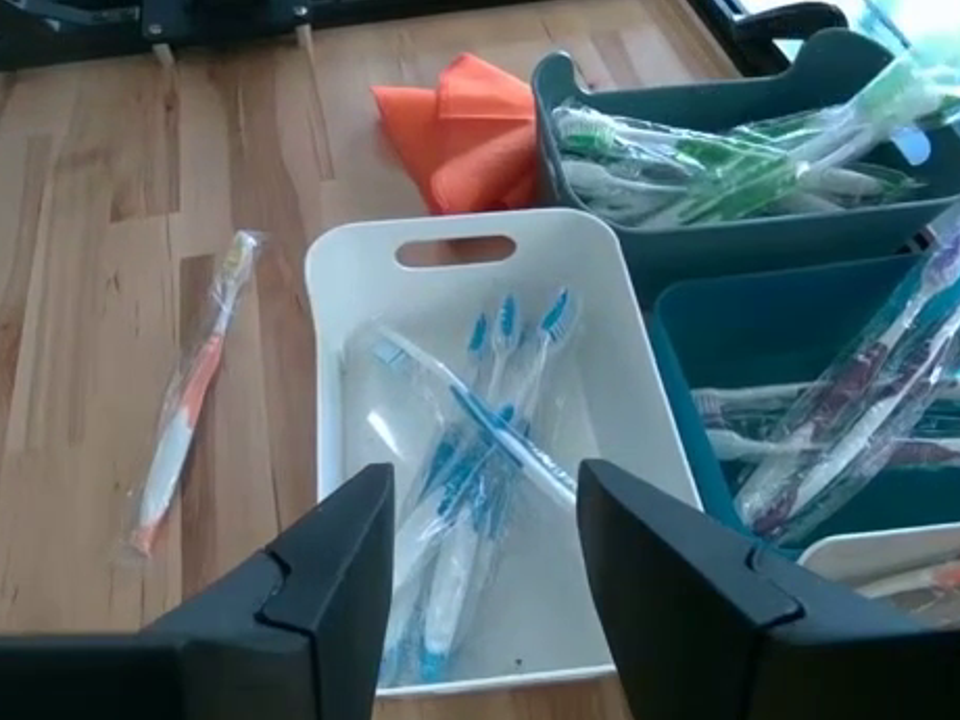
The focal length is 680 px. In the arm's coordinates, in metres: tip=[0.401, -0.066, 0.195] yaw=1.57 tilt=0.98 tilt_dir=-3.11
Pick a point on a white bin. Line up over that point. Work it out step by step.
White bin: at (537, 639)
Spot straight below the gripper: (483, 701)
Gap right in the picture: about 0.023 m
Gap up in the picture: about 0.022 m
Picture right, in the arm's axes = (cos(yaw), sin(yaw)) = (cos(1.57), sin(1.57)) = (0.001, 1.000)
Picture up, in the arm's axes = (-sin(yaw), cos(yaw)) = (-1.000, 0.001)
Move = gap right * picture right + gap up * picture up = 0.023 * (0.001, 1.000) + 0.022 * (-1.000, 0.001) = (-0.022, 0.023) m
New position = tip + move = (0.401, -0.066) + (-0.022, 0.023) = (0.379, -0.043) m
Length of the move = sqrt((-0.022)^2 + 0.023^2) = 0.032 m
Lined up before the move (within 0.02 m)? 0.032 >= 0.02, so no
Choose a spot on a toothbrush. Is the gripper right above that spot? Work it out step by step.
Toothbrush: at (176, 439)
Spot straight below the gripper: (483, 701)
Gap right in the picture: about -0.147 m
Gap up in the picture: about 0.116 m
Picture right, in the arm's axes = (cos(yaw), sin(yaw)) = (cos(1.57), sin(1.57)) = (0.001, 1.000)
Picture up, in the arm's axes = (-sin(yaw), cos(yaw)) = (-1.000, 0.001)
Move = gap right * picture right + gap up * picture up = -0.147 * (0.001, 1.000) + 0.116 * (-1.000, 0.001) = (-0.116, -0.147) m
New position = tip + move = (0.401, -0.066) + (-0.116, -0.147) = (0.285, -0.213) m
Length of the move = sqrt((-0.116)^2 + (-0.147)^2) = 0.187 m
Lined up (within 0.02 m)? 0.187 >= 0.02, so no
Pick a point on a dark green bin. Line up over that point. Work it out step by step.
Dark green bin: at (783, 243)
Spot straight below the gripper: (483, 701)
Gap right in the picture: about 0.144 m
Gap up in the picture: about 0.179 m
Picture right, in the arm's axes = (cos(yaw), sin(yaw)) = (cos(1.57), sin(1.57)) = (0.001, 1.000)
Picture up, in the arm's axes = (-sin(yaw), cos(yaw)) = (-1.000, 0.001)
Move = gap right * picture right + gap up * picture up = 0.144 * (0.001, 1.000) + 0.179 * (-1.000, 0.001) = (-0.179, 0.144) m
New position = tip + move = (0.401, -0.066) + (-0.179, 0.144) = (0.222, 0.078) m
Length of the move = sqrt((-0.179)^2 + 0.144^2) = 0.230 m
Lined up before the move (within 0.02 m)? 0.230 >= 0.02, so no
